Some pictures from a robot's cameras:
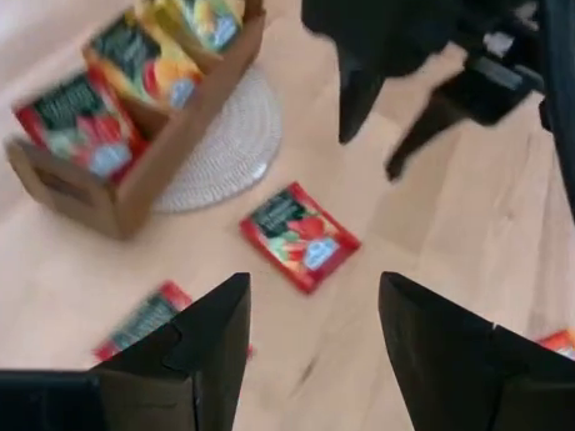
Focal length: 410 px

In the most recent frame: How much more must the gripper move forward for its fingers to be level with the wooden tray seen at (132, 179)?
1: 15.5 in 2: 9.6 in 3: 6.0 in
3
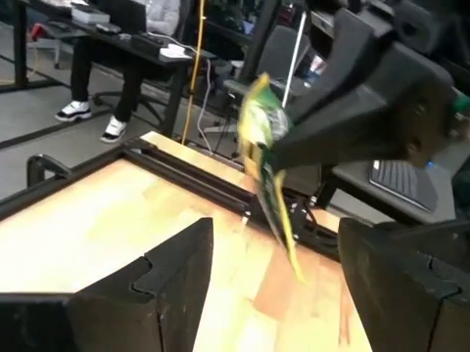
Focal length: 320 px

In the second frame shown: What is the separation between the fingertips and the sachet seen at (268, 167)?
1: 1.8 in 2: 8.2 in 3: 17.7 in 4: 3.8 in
1
